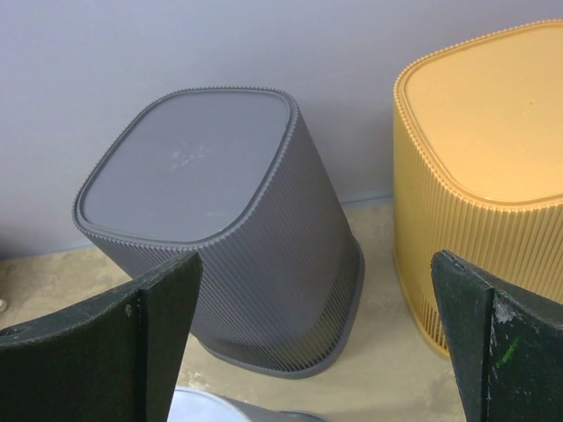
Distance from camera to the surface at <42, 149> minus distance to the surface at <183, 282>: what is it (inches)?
~19.2 inches
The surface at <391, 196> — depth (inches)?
~25.3 inches
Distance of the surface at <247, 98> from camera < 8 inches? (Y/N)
N
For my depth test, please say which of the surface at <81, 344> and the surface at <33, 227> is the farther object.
the surface at <33, 227>
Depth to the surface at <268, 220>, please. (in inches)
~12.8 inches
